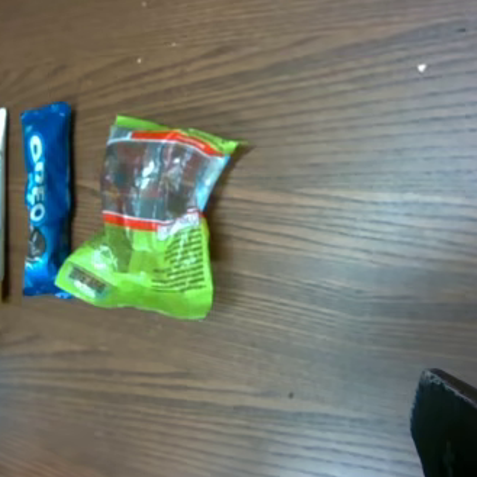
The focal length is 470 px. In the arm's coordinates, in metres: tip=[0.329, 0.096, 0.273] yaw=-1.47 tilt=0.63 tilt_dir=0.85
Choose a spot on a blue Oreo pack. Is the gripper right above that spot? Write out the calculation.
Blue Oreo pack: pixel (47, 121)
Going straight down, the gripper lands at: (355, 274)
Error right in the image: about -0.286 m
Error up in the image: about 0.140 m
Image right, in the arm's axes = (cos(yaw), sin(yaw)) = (cos(-1.47), sin(-1.47)) = (0.101, -0.995)
Image up, in the arm's axes = (-sin(yaw), cos(yaw)) = (0.995, 0.101)
Move = error right * image right + error up * image up = -0.286 * (0.101, -0.995) + 0.140 * (0.995, 0.101) = (0.110, 0.299) m
Goal = tip + move = (0.329, 0.096) + (0.110, 0.299) = (0.439, 0.395) m
Length of the move = sqrt(0.110^2 + 0.299^2) = 0.319 m
Lined up (within 0.02 m)? 0.319 >= 0.02, so no
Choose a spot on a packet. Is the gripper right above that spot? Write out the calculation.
Packet: pixel (139, 266)
Going straight down, the gripper lands at: (355, 274)
Error right in the image: about -0.164 m
Error up in the image: about 0.002 m
Image right, in the arm's axes = (cos(yaw), sin(yaw)) = (cos(-1.47), sin(-1.47)) = (0.101, -0.995)
Image up, in the arm's axes = (-sin(yaw), cos(yaw)) = (0.995, 0.101)
Move = error right * image right + error up * image up = -0.164 * (0.101, -0.995) + 0.002 * (0.995, 0.101) = (-0.015, 0.163) m
Goal = tip + move = (0.329, 0.096) + (-0.015, 0.163) = (0.314, 0.259) m
Length of the move = sqrt((-0.015)^2 + 0.163^2) = 0.164 m
Lined up (within 0.02 m)? 0.164 >= 0.02, so no
